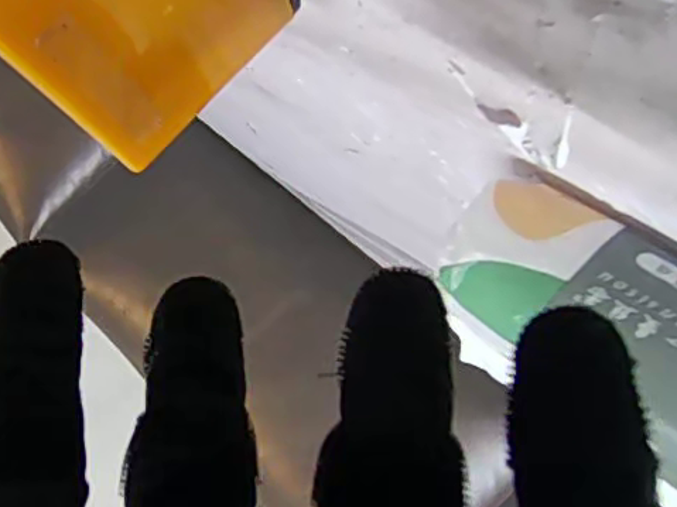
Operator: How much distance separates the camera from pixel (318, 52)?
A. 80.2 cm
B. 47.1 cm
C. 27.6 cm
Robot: C
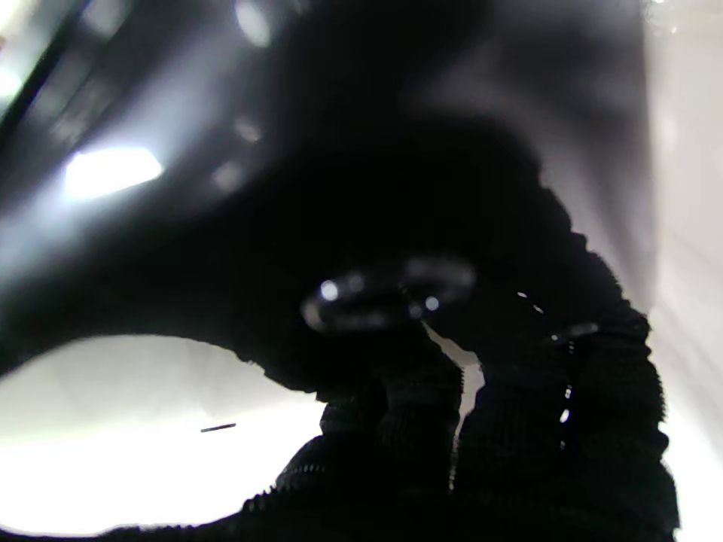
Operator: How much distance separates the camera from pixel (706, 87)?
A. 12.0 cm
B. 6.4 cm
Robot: A
